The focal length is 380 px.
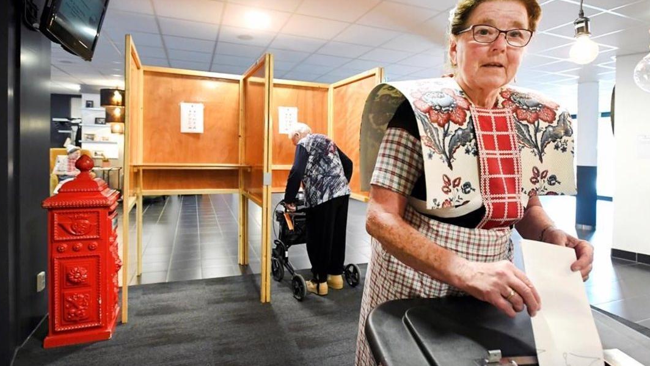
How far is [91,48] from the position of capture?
2.98 meters

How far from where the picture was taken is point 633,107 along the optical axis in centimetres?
494

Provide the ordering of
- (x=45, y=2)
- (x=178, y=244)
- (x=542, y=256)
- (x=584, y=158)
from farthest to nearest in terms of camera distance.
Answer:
(x=584, y=158) → (x=178, y=244) → (x=45, y=2) → (x=542, y=256)

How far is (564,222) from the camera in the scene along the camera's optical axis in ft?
24.6

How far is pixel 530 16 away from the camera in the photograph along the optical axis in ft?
2.90

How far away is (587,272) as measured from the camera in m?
0.71

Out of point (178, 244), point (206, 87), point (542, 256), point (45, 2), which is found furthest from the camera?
point (178, 244)

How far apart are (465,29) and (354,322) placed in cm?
253

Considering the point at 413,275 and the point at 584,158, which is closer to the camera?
the point at 413,275

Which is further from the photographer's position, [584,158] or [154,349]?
[584,158]

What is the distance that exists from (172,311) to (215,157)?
1688mm

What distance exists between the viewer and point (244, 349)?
2499 mm

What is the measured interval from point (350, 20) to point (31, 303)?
400 centimetres

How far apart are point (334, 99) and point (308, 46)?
1.65 m

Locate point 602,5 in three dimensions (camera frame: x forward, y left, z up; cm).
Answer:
(368, -268, 171)

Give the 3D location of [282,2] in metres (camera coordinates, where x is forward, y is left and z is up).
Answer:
(3.97, 0.44, 1.86)

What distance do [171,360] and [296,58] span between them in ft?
16.6

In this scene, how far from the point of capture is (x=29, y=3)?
2.34m

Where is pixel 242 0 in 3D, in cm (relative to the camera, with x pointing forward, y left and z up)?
(395, 85, 187)

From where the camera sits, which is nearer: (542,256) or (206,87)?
(542,256)

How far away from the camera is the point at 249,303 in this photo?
3258mm

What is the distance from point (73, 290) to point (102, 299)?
0.19 meters

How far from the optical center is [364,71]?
7215mm
